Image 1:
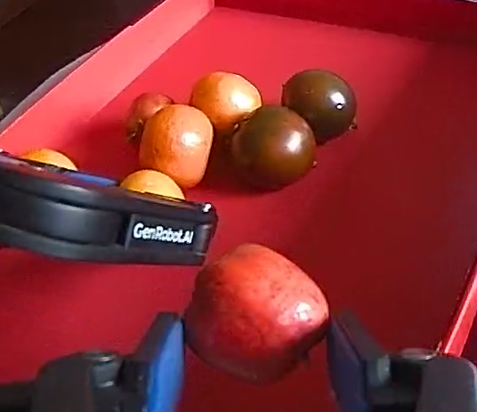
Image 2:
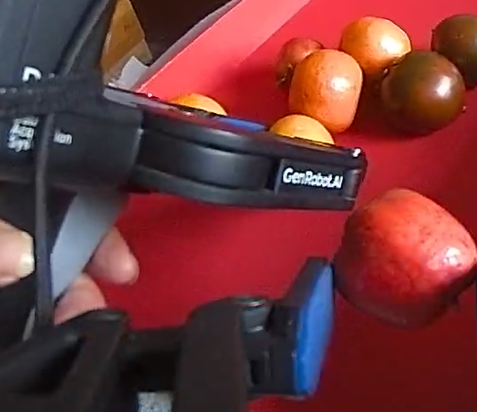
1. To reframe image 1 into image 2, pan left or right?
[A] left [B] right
[A]
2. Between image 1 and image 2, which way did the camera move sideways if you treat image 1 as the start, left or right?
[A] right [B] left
[B]
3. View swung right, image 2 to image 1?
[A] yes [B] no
[A]
